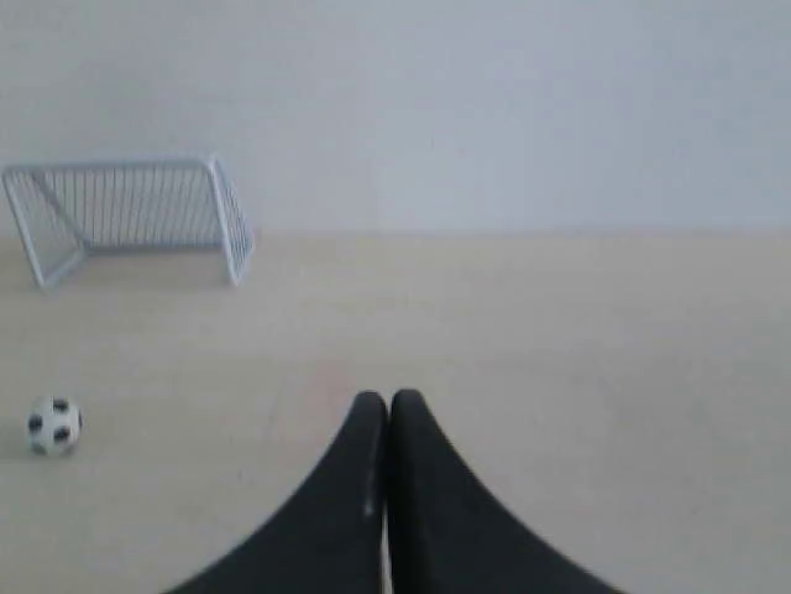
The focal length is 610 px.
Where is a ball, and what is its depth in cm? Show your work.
Position in the image: (56, 426)
Opposite edges: (54, 397), (54, 454)
Span in the image = 454 - 397 = 57 px
Physical span: about 3.8 cm
Depth = focal length * physical span / span in the image = 610 * 3.8 / 57 = 40.7 cm
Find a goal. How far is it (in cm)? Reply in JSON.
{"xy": [125, 209], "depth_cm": 67.2}
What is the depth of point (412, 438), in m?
0.095
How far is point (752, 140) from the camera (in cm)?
61.6
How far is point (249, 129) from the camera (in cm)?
65.2
